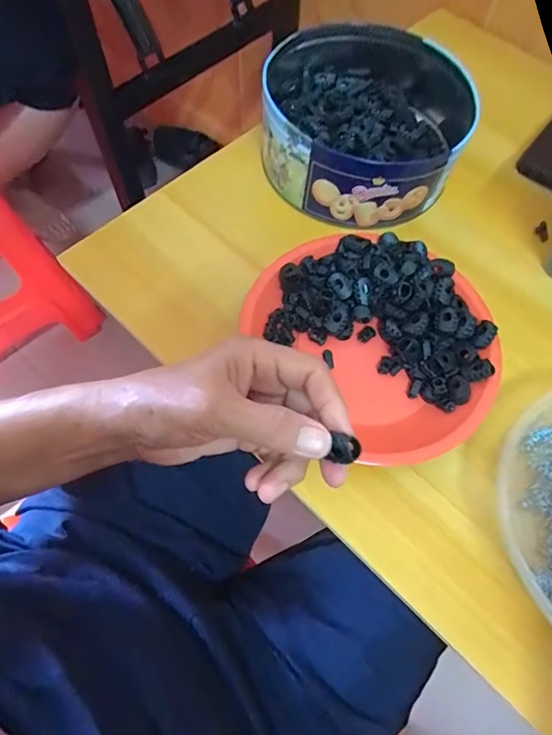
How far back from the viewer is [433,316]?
13.56 inches

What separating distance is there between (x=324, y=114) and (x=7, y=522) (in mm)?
502

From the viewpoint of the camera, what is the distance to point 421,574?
321 millimetres

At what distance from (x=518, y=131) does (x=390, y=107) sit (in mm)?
153

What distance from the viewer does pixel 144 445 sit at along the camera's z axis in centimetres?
25.0

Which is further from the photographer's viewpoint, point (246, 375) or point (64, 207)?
point (64, 207)

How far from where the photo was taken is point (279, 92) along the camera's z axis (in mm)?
446

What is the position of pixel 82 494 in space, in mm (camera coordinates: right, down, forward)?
(-177, 116, 407)

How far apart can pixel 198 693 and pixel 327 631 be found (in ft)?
0.369

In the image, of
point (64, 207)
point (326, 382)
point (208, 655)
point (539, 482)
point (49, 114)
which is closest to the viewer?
point (326, 382)

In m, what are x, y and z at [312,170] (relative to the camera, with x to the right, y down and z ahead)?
(0.031, -0.168, 0.381)

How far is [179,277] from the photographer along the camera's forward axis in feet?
1.442

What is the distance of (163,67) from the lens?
1.946 feet

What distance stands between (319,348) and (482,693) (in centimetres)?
65.5

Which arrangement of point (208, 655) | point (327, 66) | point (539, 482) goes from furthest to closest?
1. point (327, 66)
2. point (208, 655)
3. point (539, 482)

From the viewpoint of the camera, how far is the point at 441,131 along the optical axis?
45.2 cm

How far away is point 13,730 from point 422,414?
302 mm

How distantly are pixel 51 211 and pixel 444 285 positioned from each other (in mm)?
796

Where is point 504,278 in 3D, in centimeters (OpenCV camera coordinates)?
(21.0, -8.2, 40.9)

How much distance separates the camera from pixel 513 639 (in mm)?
288

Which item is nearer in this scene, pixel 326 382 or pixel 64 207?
pixel 326 382

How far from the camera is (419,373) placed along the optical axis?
0.346 m
